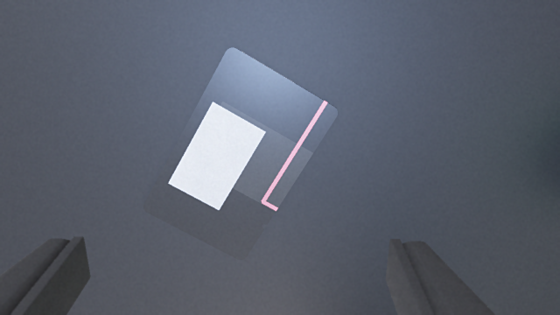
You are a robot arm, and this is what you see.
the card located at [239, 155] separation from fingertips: 99 mm
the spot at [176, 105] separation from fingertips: 107 mm
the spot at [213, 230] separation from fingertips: 110 mm
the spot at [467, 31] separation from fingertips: 138 mm
